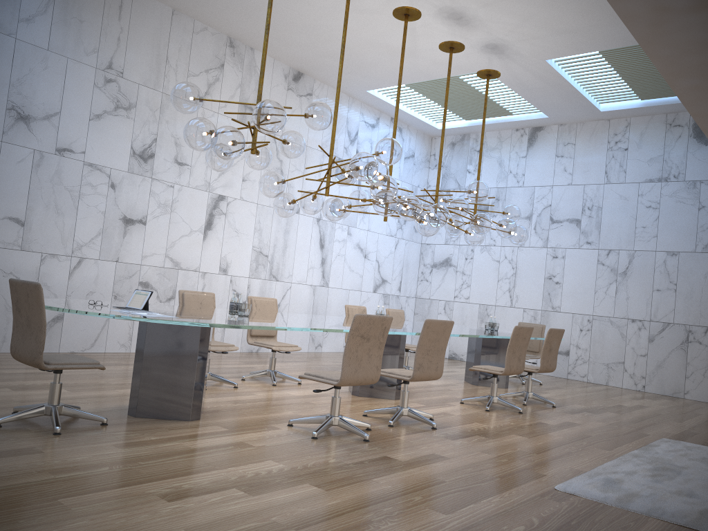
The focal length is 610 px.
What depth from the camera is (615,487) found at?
13.7ft

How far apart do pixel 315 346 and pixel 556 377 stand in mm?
4629

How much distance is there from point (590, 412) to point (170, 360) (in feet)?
17.5

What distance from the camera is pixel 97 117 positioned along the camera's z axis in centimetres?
812

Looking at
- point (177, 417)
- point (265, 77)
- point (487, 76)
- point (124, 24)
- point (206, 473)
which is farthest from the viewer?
point (265, 77)

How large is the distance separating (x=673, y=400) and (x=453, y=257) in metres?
5.24

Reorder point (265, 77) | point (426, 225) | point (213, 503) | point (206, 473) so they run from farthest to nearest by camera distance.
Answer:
point (265, 77) > point (426, 225) > point (206, 473) > point (213, 503)

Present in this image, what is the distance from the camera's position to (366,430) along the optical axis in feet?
17.1

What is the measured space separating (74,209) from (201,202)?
78.0 inches

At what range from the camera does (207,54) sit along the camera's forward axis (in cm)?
940

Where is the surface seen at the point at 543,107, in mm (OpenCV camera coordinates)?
(3523, -2944, 11424)

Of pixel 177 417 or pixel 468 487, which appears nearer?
pixel 468 487

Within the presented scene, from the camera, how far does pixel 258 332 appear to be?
24.7ft

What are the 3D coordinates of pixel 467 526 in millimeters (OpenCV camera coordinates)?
(590, 1353, 3178)

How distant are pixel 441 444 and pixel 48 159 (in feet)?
19.5

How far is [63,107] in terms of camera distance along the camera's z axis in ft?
25.5

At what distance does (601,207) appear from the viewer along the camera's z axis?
11610 millimetres

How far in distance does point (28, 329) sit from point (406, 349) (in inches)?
246

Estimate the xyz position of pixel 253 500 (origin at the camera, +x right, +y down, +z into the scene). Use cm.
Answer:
(-53, 124, 323)

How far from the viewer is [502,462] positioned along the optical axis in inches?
181

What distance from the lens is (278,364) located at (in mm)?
9111

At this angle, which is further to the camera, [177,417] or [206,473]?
[177,417]

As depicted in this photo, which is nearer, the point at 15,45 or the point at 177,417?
the point at 177,417
